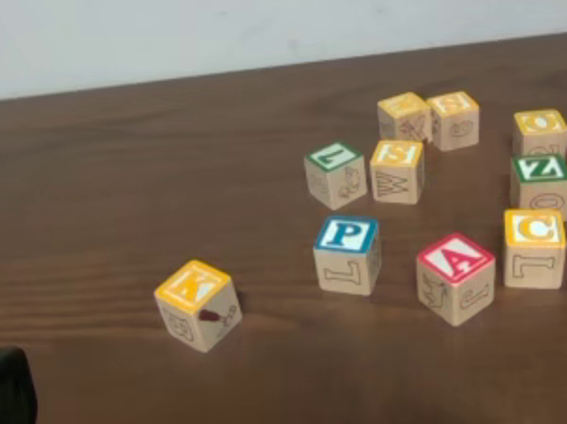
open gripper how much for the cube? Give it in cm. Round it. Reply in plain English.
Something like 4 cm.
